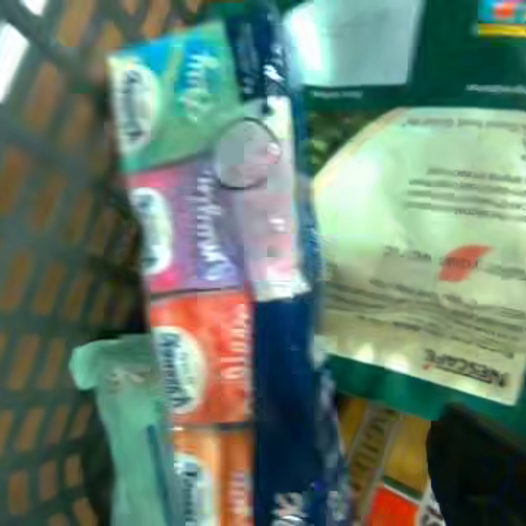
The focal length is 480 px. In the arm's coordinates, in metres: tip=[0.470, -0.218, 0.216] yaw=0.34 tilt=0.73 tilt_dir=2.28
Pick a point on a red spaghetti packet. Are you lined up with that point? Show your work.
Red spaghetti packet: pixel (202, 323)
Where the gripper would land, going straight down: (266, 402)
Gap right in the image ≈ -0.023 m
Gap up in the image ≈ 0.030 m
Image right, in the arm's axes = (cos(yaw), sin(yaw)) = (cos(0.34), sin(0.34)) = (0.943, 0.333)
Image up, in the arm's axes = (-sin(yaw), cos(yaw)) = (-0.333, 0.943)
Move = gap right · image right + gap up · image up = -0.023 · (0.943, 0.333) + 0.030 · (-0.333, 0.943) = (-0.032, 0.021) m
Goal = tip + move = (0.470, -0.218) + (-0.032, 0.021) = (0.438, -0.197) m
Length of the move = √((-0.032)² + 0.021²) = 0.038 m
Lined up (within 0.02 m)? 0.038 ≥ 0.02, so no
